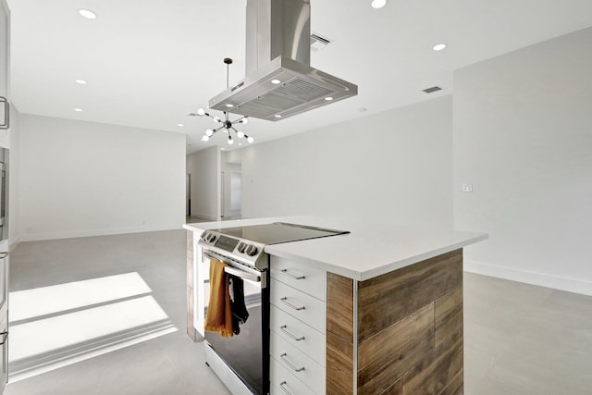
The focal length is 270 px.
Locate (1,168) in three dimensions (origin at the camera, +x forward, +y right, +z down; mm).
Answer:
(1507, -1619, -158)

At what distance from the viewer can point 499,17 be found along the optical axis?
2.75m

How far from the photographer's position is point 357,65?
3.78 m

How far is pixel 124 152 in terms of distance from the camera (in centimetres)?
761

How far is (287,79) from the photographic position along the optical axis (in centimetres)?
170

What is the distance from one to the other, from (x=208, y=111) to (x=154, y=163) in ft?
10.3

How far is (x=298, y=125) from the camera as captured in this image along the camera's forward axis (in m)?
7.35

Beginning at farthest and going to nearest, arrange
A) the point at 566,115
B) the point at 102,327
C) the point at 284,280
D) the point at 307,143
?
the point at 307,143 → the point at 566,115 → the point at 102,327 → the point at 284,280

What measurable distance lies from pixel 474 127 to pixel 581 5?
59.5 inches

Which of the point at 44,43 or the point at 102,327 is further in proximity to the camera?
the point at 44,43

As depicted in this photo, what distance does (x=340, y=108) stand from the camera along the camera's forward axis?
580 cm

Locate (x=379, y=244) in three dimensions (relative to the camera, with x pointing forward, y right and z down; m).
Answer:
(1.36, 0.42, 0.23)

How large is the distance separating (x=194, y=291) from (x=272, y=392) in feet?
3.35

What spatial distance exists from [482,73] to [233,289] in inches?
167

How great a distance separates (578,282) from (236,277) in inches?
152

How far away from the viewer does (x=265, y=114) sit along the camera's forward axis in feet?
7.88

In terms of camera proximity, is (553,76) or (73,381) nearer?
(73,381)

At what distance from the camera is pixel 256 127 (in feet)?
24.7

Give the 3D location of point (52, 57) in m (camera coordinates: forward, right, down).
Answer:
(3.61, -3.21, -1.84)

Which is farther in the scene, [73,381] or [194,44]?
[194,44]

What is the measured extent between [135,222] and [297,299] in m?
8.03

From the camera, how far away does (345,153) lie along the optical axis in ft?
22.7

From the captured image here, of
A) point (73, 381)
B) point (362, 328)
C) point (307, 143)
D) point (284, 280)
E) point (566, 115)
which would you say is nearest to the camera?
point (362, 328)
